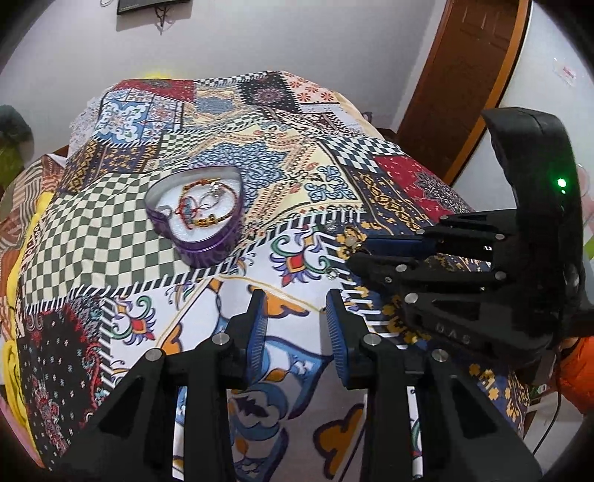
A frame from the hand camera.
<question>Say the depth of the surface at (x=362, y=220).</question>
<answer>Approx. 19.9 cm</answer>
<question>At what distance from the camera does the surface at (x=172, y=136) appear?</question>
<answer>Approx. 36.6 cm</answer>
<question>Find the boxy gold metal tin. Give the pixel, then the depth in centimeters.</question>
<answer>Not visible</answer>
